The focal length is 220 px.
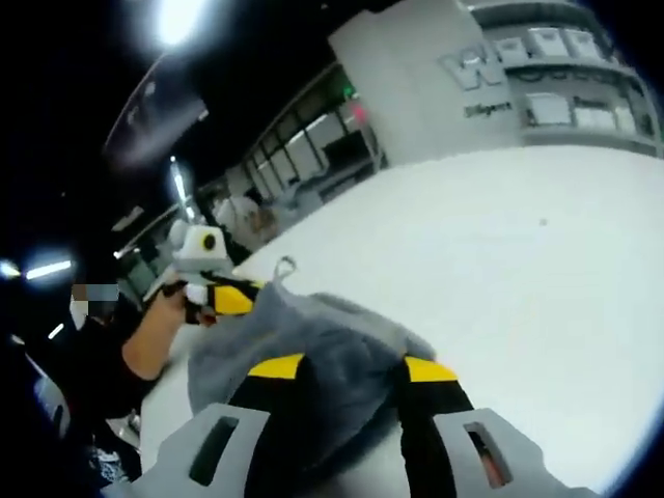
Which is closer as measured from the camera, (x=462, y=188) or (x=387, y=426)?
(x=387, y=426)

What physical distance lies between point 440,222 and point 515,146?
7.312 ft

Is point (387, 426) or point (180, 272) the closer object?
point (387, 426)

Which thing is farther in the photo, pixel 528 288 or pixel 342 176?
pixel 342 176

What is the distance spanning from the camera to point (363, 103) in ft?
6.949

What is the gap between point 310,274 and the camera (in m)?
0.362

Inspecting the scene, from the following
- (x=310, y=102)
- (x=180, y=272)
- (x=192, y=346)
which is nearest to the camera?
(x=180, y=272)

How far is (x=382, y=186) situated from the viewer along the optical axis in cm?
70.2

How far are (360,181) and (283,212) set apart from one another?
3.137ft

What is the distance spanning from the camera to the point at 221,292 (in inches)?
8.22

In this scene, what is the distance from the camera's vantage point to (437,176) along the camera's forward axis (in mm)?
544

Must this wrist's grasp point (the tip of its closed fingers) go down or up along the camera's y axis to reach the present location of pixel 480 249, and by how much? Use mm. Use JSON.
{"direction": "up", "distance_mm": 67}

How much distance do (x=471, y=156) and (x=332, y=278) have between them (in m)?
0.680

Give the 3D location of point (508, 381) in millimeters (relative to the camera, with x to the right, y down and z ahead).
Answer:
(106, 79, 96)

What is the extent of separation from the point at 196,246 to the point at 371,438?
29.7 centimetres

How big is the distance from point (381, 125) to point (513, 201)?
7.937ft

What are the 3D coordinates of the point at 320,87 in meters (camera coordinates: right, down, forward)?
(-0.430, -2.920, 2.891)

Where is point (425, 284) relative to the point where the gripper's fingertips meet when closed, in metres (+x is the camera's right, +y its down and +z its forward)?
(0.073, -0.029, 0.091)

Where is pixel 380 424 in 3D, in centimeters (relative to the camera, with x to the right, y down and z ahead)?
(2.2, 10.2, 10.7)

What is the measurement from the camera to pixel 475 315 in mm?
156

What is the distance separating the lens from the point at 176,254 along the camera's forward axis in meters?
0.240

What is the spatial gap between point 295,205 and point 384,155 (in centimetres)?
123.0

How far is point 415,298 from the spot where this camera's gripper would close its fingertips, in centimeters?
10.2

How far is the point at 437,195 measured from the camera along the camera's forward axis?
42.3 cm

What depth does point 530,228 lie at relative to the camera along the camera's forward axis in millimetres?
200

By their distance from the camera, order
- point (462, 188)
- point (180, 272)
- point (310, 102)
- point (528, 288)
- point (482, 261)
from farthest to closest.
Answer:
point (310, 102)
point (462, 188)
point (180, 272)
point (482, 261)
point (528, 288)

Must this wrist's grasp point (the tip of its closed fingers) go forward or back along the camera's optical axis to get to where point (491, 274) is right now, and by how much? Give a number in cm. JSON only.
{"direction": "forward", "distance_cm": 5.5}
